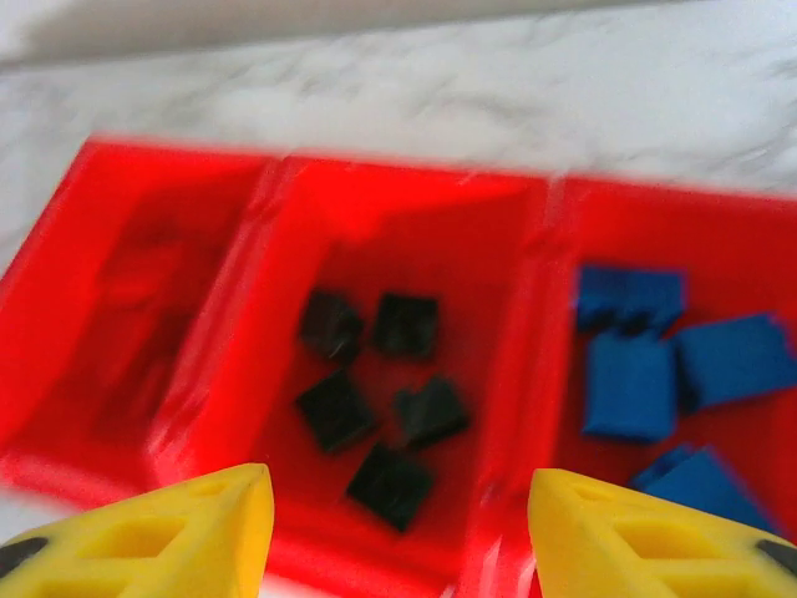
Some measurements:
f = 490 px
gripper aperture needed for the blue lego at column 631, row 395, in metres? Just the number. Answer: 0.034
Roughly how far is the blue brick at column 701, row 482 from the blue lego at column 631, row 395 in the actual scene, in metres? Just the number. Answer: 0.039
